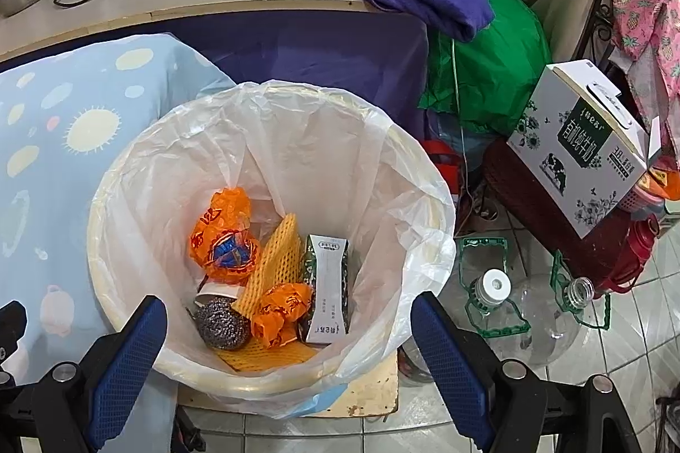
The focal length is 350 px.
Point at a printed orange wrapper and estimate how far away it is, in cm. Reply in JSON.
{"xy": [285, 303], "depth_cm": 31.1}
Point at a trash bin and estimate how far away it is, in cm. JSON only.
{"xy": [314, 153], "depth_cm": 33.4}
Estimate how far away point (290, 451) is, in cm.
72.4
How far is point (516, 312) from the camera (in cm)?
47.7
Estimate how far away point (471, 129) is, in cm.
66.7
